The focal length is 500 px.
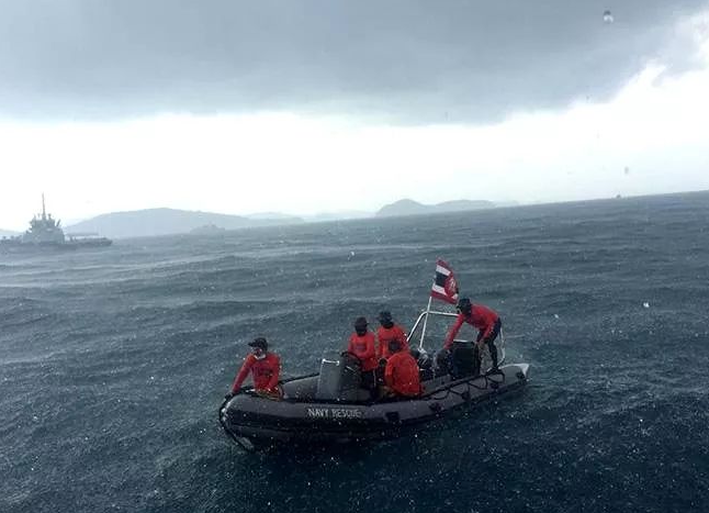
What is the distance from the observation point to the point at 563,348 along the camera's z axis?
18197 millimetres

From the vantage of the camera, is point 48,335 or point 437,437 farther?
point 48,335

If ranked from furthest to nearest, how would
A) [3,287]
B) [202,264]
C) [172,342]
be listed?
[202,264] > [3,287] > [172,342]

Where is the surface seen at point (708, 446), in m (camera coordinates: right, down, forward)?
(7.74, 4.18, 10.98)

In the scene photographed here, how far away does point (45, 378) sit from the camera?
60.9 ft

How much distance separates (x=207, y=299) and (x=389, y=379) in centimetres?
2485

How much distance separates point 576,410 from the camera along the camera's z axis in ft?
42.8

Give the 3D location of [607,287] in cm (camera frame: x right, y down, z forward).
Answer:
(1412, 178, 2837)

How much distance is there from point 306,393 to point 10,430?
9.19 meters

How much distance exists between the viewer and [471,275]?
3684cm

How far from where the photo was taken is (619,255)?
133 feet

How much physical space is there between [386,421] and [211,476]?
13.6ft

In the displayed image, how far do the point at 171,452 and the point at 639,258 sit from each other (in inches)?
1446

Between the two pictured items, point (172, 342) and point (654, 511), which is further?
point (172, 342)

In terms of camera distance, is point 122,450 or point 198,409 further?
point 198,409

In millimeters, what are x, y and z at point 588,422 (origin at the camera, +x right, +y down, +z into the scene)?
(5776, 4115, 12328)

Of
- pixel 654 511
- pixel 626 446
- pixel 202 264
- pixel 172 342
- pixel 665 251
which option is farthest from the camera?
pixel 202 264

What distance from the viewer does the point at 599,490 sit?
9.68 m

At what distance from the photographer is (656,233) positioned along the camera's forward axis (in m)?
55.9

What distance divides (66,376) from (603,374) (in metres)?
19.0

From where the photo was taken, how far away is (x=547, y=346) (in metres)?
18.6

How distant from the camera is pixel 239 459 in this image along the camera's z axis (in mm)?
11387

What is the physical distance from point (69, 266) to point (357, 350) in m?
70.6
